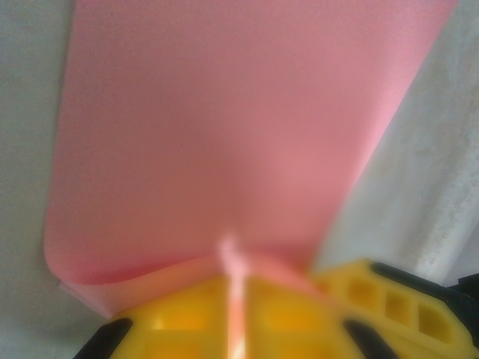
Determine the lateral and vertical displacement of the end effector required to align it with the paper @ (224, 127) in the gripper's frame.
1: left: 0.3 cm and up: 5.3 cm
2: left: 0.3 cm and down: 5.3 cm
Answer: 1
